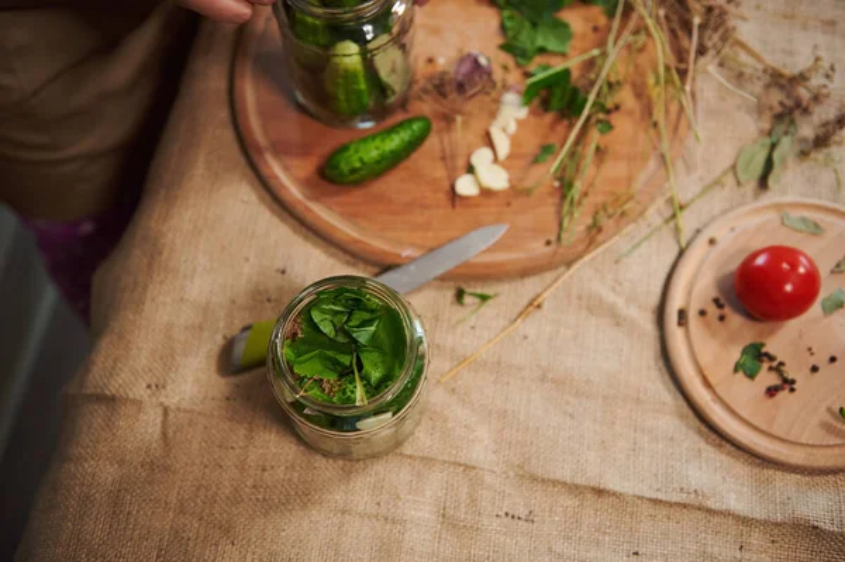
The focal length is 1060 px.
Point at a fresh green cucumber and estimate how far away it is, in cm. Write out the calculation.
Position in the image: (376, 152)
Opposite edges: (326, 176), (430, 126)
Span in the image = sqrt((430 - 326)^2 + (176 - 126)^2) = 115 px
True span: about 8.2 cm
Depth = focal length * true span / span in the image = 1060 * 8.2 / 115 = 75.6 cm
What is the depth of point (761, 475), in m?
0.714
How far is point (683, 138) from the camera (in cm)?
79.7
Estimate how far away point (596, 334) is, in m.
0.747
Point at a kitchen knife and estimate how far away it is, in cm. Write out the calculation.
Position in the image: (393, 278)
Opposite edges: (230, 357), (506, 230)
Span in the image = sqrt((506 - 230)^2 + (357 - 230)^2) = 304 px
True span: about 21.0 cm
Depth = focal length * true span / span in the image = 1060 * 21.0 / 304 = 73.2 cm
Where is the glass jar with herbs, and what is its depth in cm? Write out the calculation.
Position in the image: (349, 366)
Opposite edges: (334, 278), (366, 457)
Span in the image = sqrt((366 - 334)^2 + (457 - 278)^2) = 182 px
True span: about 10.9 cm
Depth = focal length * true span / span in the image = 1060 * 10.9 / 182 = 63.5 cm
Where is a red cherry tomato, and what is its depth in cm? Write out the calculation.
Position in the image: (778, 283)
Opposite edges: (734, 286), (820, 281)
Span in the image = sqrt((820 - 734)^2 + (286 - 281)^2) = 86 px
True span: about 5.8 cm
Depth = focal length * true span / span in the image = 1060 * 5.8 / 86 = 71.5 cm
